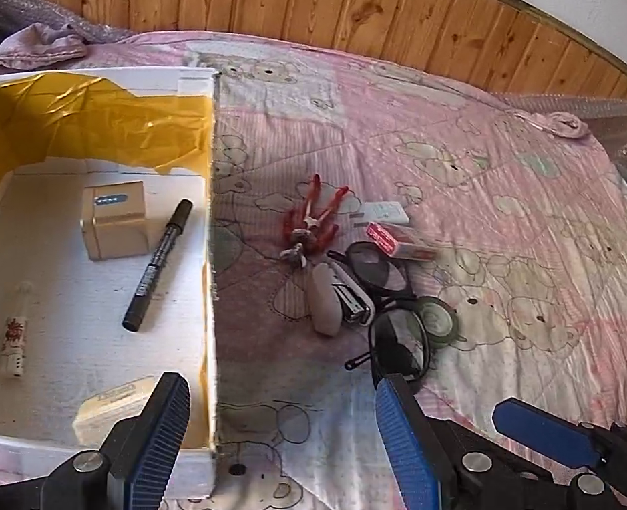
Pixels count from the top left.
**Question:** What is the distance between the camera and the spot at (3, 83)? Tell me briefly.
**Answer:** Seen from the camera, the spot at (3, 83) lies at a depth of 26.6 centimetres.

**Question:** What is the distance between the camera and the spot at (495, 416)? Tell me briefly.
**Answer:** Seen from the camera, the spot at (495, 416) lies at a depth of 18.1 centimetres.

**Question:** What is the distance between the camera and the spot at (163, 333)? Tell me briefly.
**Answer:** Seen from the camera, the spot at (163, 333) lies at a depth of 28.3 centimetres.

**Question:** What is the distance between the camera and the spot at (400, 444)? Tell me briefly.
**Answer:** Seen from the camera, the spot at (400, 444) lies at a depth of 9.4 centimetres.

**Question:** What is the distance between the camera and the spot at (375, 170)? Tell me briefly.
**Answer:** Seen from the camera, the spot at (375, 170) lies at a depth of 48.0 centimetres.

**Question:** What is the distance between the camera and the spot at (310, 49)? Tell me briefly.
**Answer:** Seen from the camera, the spot at (310, 49) lies at a depth of 66.1 centimetres.

